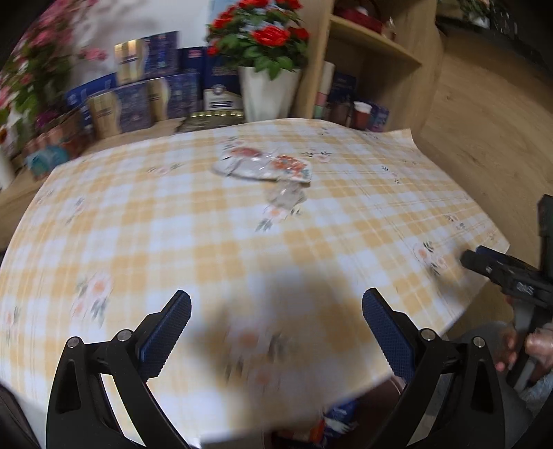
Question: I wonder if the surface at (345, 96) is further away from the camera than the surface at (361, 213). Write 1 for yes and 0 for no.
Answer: 1

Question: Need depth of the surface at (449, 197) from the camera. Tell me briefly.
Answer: Around 41.5 cm.

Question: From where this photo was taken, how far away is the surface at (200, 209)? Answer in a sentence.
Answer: It's roughly 26.9 cm from the lens.

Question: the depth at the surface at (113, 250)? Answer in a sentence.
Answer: That's 20.3 cm.

